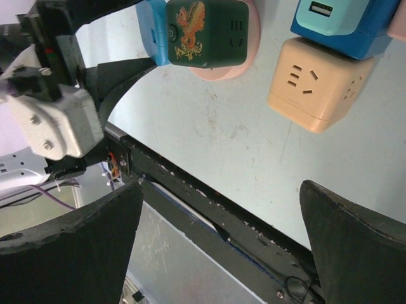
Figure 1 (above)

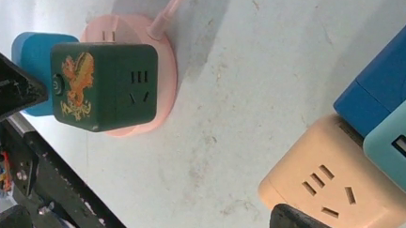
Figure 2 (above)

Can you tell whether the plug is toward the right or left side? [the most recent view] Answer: right
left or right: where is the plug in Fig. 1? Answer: right
